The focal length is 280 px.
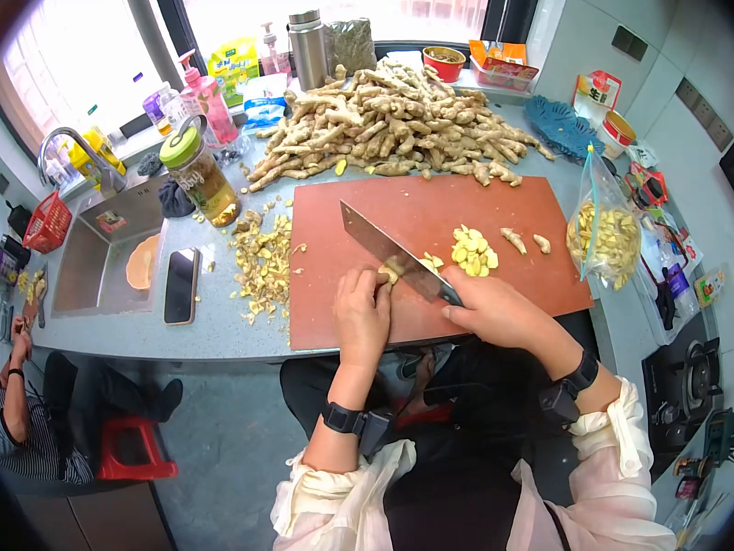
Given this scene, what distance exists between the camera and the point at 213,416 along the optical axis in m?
1.071

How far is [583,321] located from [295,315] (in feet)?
1.751

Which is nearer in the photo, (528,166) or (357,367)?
(357,367)

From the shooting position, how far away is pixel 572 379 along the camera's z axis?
0.238 m

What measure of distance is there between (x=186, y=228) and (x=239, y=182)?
0.498 feet

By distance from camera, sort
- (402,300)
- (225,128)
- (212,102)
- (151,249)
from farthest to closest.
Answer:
(151,249) → (225,128) → (212,102) → (402,300)

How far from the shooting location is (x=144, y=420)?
965 mm

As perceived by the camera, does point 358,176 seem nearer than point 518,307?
No

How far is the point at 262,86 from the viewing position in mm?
573

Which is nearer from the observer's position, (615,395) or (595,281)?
(615,395)

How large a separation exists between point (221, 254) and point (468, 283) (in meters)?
0.421

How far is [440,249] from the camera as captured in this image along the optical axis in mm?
440

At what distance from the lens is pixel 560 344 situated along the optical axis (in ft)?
0.797

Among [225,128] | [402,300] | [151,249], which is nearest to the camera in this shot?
[402,300]

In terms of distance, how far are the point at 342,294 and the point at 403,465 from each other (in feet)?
1.018

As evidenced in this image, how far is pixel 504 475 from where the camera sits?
38.0 centimetres

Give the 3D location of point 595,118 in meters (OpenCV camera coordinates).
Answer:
(0.680, -0.467, 0.528)

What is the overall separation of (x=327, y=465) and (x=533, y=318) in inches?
12.38

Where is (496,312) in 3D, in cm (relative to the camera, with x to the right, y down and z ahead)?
(13.6, 3.9, 27.2)

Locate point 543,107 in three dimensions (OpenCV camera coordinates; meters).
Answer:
(0.521, -0.499, 0.603)

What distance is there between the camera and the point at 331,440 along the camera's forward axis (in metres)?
0.326

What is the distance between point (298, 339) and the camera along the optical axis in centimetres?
40.4

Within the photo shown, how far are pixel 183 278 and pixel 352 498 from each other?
1.520 ft
